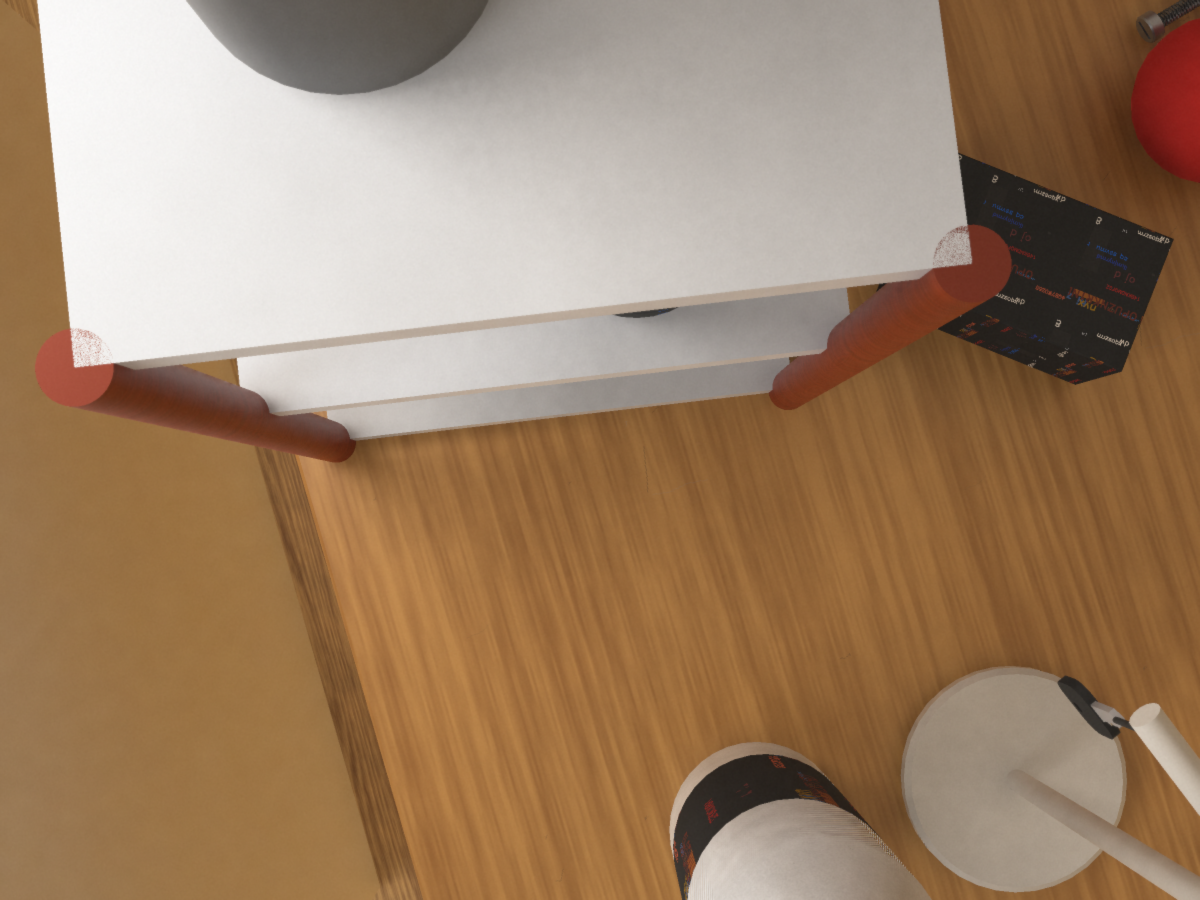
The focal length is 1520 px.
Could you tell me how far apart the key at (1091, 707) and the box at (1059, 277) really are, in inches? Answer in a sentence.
The vector from the key at (1091, 707) to the box at (1059, 277) has a length of 12.0 inches.

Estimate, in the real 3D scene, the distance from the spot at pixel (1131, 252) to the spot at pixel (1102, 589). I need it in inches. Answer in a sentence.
The real-world distance between the spot at pixel (1131, 252) and the spot at pixel (1102, 589) is approximately 6.9 inches.

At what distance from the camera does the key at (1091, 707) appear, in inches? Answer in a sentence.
Relative to the camera, the key at (1091, 707) sits at a depth of 17.7 inches.

